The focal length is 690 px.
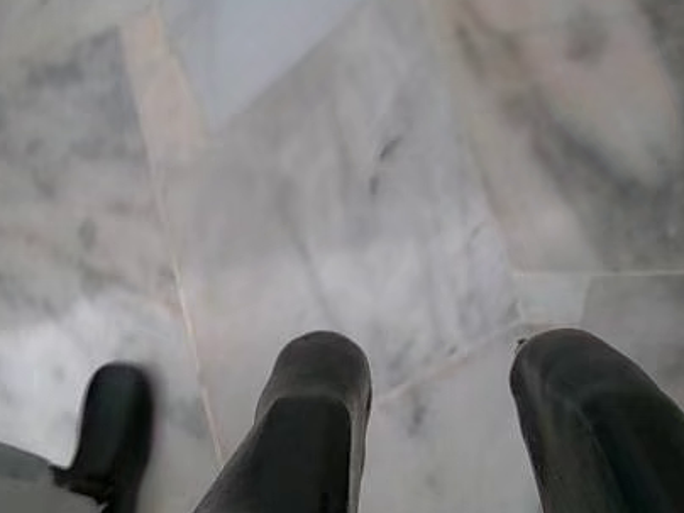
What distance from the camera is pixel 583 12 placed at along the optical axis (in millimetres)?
681

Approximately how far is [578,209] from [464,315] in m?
0.145

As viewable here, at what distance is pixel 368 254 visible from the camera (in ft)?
2.163

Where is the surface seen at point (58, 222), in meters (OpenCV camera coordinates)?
(-0.293, -0.034, 0.704)

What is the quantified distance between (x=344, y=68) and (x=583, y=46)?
0.232m

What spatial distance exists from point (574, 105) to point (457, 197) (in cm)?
14.2

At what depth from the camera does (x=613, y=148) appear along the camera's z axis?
0.652m

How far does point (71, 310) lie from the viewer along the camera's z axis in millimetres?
684

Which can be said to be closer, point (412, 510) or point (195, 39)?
point (412, 510)

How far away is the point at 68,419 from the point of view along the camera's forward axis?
2.182 ft

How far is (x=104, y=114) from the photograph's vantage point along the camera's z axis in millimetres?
721

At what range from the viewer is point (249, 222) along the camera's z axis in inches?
26.75

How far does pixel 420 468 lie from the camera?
61.6 cm

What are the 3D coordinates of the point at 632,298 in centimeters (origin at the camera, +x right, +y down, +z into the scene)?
(26.3, 3.9, 62.2)

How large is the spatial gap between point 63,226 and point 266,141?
22.7cm

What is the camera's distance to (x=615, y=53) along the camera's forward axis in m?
0.670

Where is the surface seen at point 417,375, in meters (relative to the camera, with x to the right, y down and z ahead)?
(0.069, 0.111, 0.632)

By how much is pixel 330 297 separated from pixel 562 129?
0.893 feet

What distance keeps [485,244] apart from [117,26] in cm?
45.1
